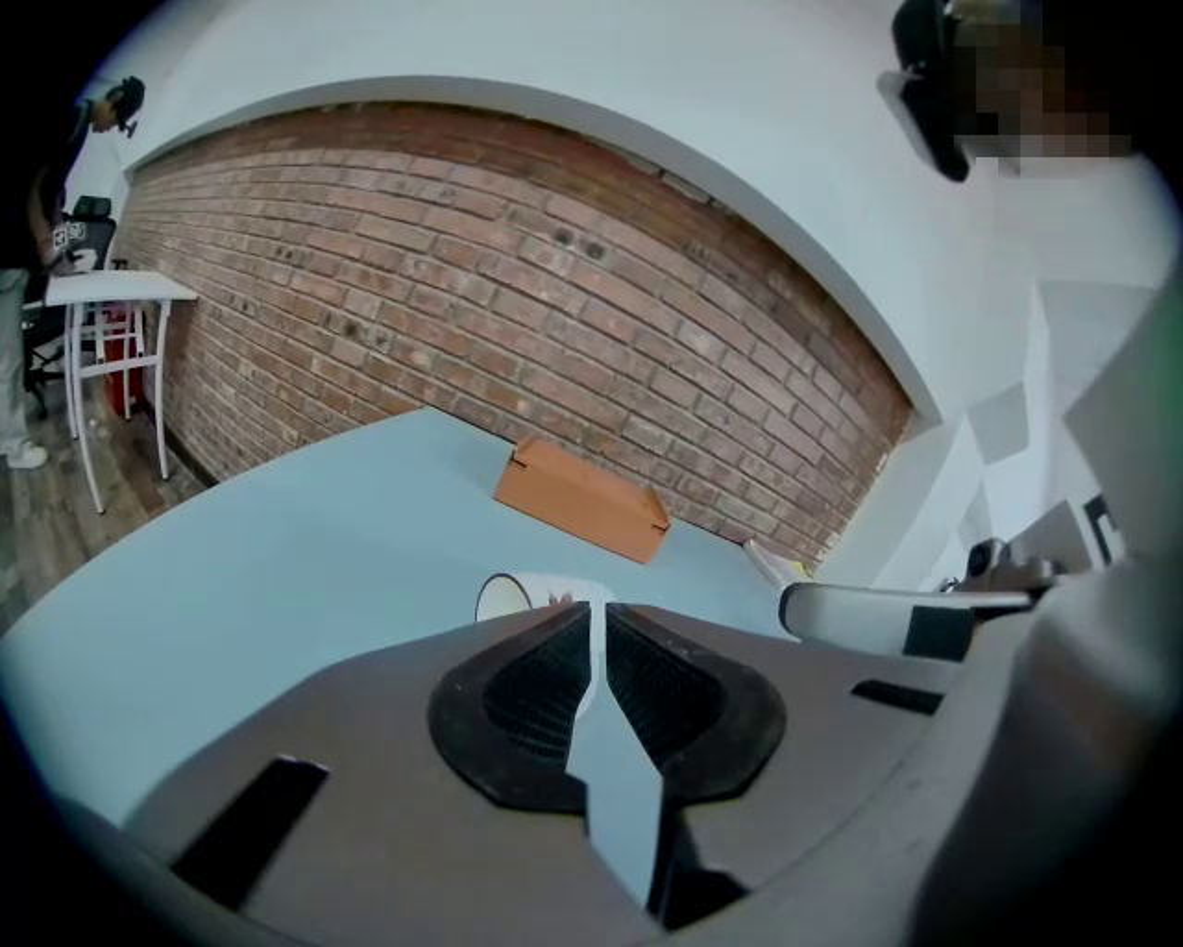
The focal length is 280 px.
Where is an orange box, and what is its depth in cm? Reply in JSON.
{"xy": [583, 502], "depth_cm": 36.6}
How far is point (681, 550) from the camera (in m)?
0.507
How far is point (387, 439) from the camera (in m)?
0.358
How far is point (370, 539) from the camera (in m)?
0.209
